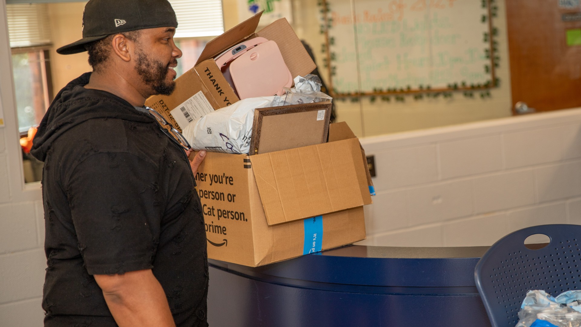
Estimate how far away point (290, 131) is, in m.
3.465
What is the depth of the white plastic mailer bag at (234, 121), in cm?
344.9
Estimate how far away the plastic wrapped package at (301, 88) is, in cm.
353.5
